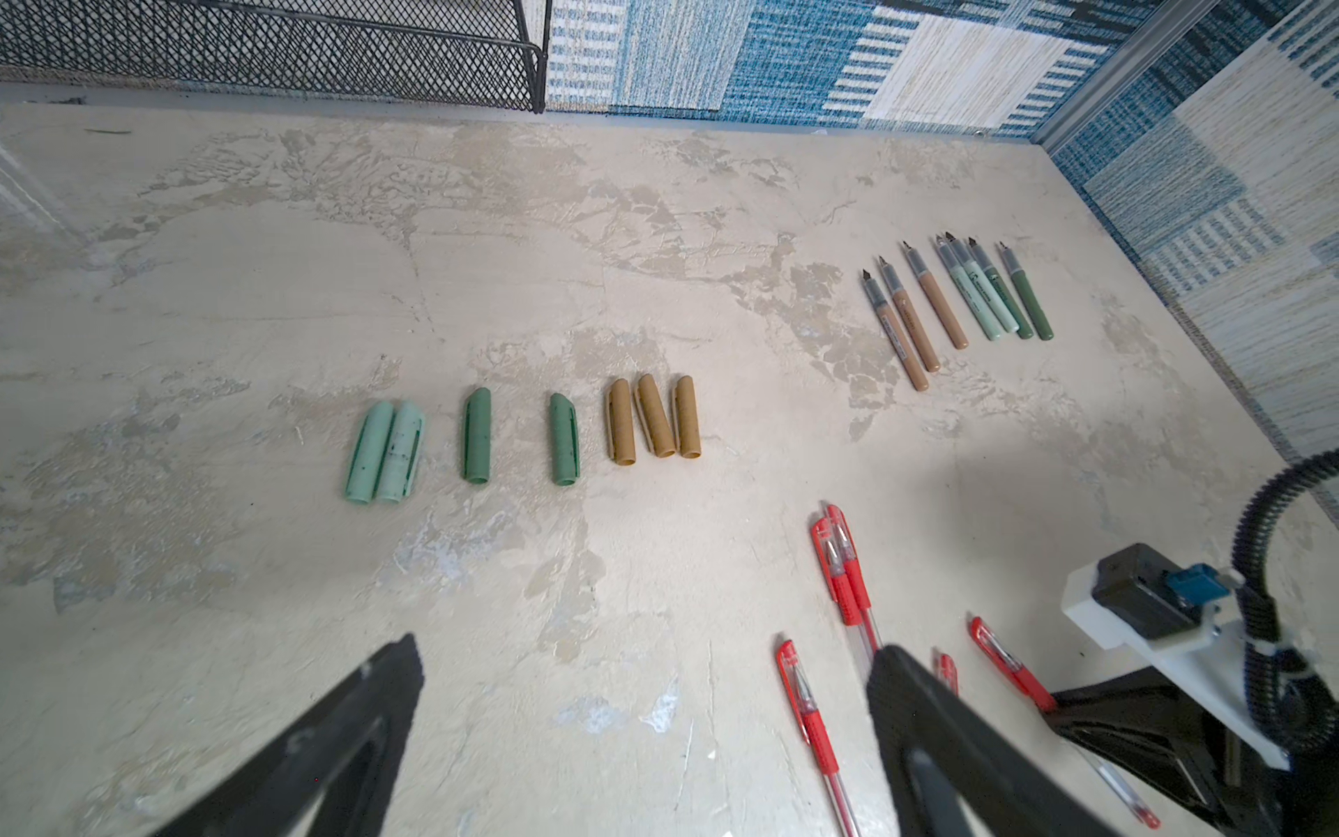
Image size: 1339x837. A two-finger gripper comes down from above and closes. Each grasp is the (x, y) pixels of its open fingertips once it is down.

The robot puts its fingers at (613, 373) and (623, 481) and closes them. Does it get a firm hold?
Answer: Yes

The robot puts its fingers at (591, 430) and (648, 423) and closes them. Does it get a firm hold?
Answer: No

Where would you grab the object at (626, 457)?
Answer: [[612, 372], [630, 483]]

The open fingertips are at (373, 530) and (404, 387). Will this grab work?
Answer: Yes

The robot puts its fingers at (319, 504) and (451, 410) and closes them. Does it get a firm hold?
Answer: No

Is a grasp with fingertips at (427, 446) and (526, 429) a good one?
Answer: Yes

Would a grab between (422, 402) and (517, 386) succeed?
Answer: No

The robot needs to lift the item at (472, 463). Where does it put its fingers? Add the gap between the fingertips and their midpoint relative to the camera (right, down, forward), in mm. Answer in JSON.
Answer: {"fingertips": [[446, 438], [508, 437]], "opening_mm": 37, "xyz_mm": [-106, 20, 302]}

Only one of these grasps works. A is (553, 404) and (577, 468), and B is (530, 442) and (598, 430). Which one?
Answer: B

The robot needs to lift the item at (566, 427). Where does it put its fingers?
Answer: [[546, 384], [572, 509]]

